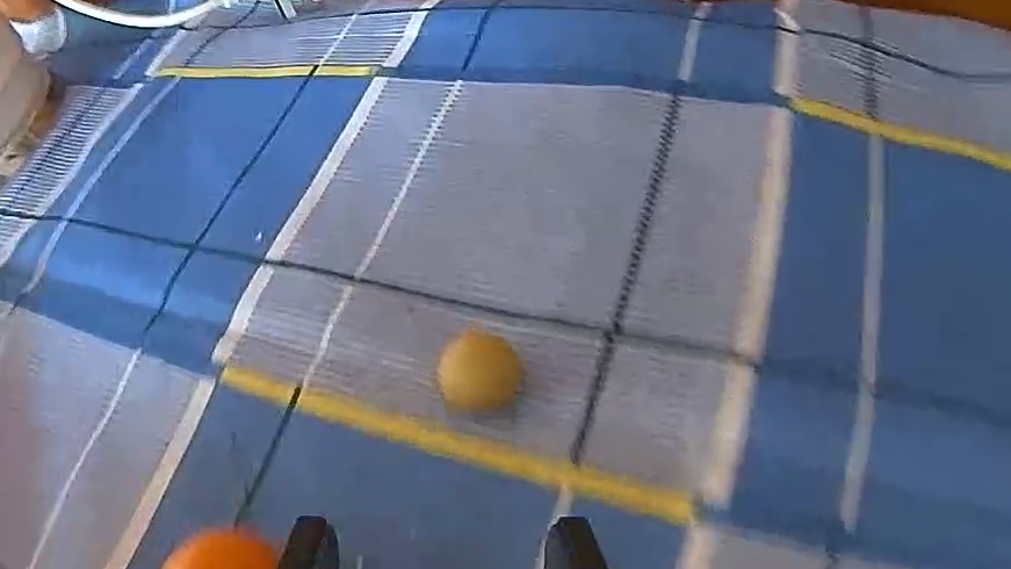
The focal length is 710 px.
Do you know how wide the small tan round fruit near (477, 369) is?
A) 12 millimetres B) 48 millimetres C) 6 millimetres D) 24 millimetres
D
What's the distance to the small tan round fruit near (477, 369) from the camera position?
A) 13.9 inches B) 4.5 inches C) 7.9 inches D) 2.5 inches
C
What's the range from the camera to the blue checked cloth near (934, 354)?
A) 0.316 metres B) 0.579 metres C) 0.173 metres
C
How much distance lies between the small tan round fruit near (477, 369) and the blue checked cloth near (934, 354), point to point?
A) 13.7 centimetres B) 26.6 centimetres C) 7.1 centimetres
A
